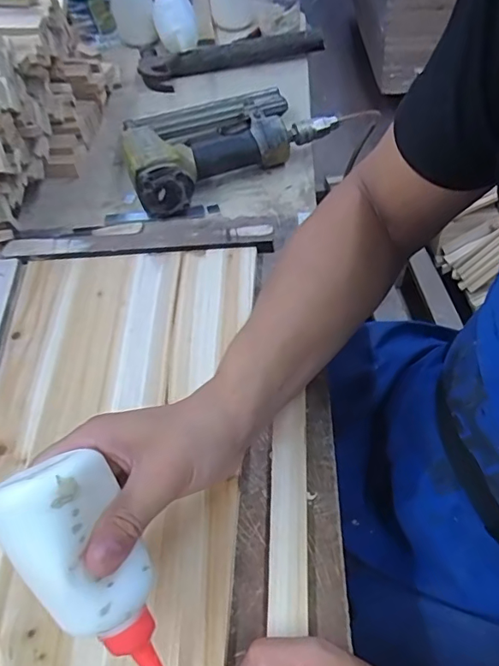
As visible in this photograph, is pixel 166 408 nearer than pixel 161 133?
Yes

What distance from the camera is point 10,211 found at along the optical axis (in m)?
0.598

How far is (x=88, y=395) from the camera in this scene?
451mm

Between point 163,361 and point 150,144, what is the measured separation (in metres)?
0.282

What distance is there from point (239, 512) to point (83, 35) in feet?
2.677

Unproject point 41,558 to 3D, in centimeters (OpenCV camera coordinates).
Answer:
(-10.4, 11.5, 24.7)

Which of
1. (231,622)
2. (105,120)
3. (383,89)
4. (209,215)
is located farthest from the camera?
(383,89)

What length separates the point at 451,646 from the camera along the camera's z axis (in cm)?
35.6

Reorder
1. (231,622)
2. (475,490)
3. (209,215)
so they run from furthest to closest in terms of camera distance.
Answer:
1. (209,215)
2. (475,490)
3. (231,622)

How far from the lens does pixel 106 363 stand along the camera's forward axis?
476 mm

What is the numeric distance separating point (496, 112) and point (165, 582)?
36.7cm

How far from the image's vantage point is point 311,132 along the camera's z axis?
66.4 cm

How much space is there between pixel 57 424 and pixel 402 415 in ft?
1.056

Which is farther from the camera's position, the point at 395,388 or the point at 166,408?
the point at 395,388

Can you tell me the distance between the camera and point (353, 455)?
494mm

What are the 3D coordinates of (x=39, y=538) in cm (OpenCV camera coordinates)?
(-10.3, 10.3, 24.6)

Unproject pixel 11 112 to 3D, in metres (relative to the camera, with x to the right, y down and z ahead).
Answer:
(-0.238, -0.217, 0.596)

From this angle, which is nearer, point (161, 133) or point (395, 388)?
point (395, 388)

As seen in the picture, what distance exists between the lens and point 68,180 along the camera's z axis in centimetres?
70.0

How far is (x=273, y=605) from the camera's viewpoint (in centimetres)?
31.1

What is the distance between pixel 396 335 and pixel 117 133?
46.9 centimetres

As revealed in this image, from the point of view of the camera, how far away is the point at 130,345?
0.486 m
